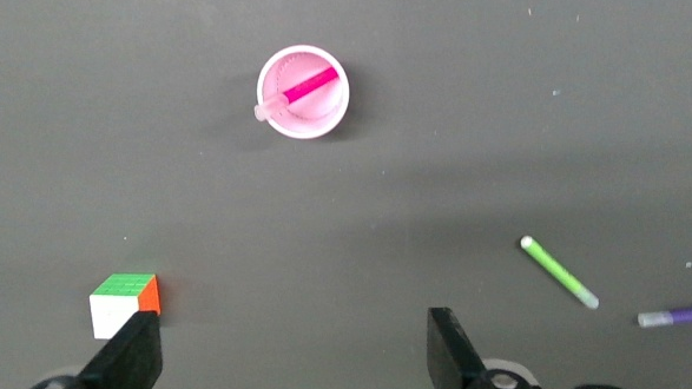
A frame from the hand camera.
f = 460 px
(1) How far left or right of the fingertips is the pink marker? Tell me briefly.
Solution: Close to 32 mm left.
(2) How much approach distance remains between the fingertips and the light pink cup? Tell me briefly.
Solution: 389 mm.
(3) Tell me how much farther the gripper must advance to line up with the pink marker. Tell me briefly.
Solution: Still 300 mm.
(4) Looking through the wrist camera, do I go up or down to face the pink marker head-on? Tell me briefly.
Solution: Needs to go up.
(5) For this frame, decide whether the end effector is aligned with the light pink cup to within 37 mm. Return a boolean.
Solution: false
